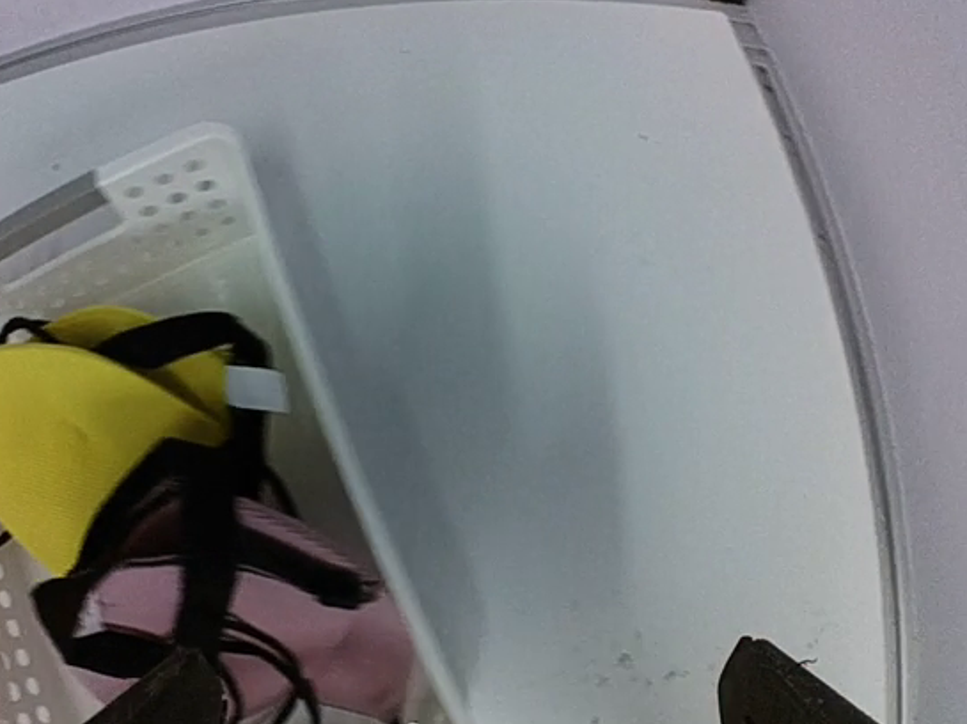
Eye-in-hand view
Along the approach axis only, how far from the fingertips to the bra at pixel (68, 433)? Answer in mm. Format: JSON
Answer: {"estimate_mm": 120}
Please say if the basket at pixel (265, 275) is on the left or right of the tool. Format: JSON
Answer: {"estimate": "left"}
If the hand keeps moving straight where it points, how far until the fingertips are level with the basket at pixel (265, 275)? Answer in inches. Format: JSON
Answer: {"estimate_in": 8.8}
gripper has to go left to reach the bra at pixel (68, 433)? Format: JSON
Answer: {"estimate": true}
